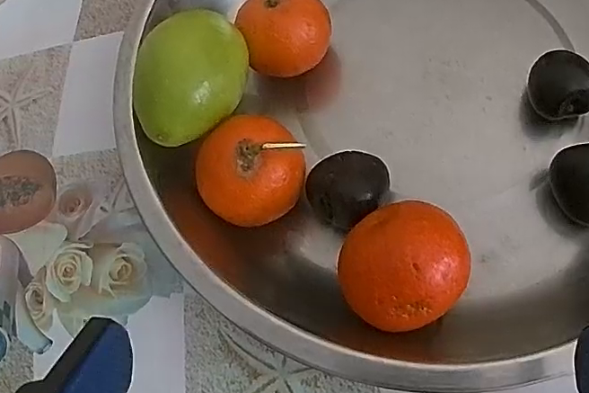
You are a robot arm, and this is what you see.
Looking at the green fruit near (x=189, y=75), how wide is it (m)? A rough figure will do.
0.04 metres.
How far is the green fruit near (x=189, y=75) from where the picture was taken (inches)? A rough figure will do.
7 inches.
